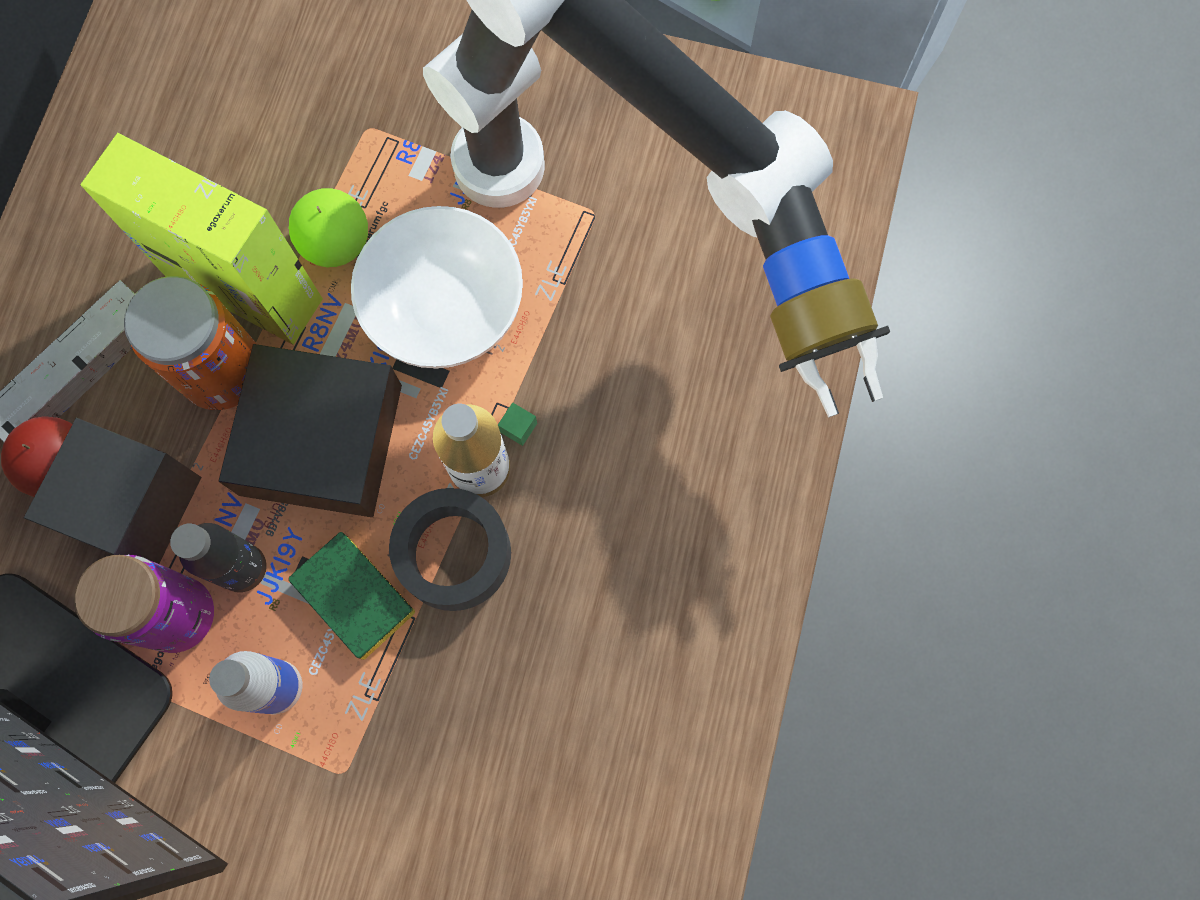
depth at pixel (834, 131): 125.1 centimetres
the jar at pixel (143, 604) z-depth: 97.5 centimetres
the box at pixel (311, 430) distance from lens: 110.1 centimetres
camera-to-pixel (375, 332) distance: 116.1 centimetres
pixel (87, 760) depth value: 108.0 centimetres
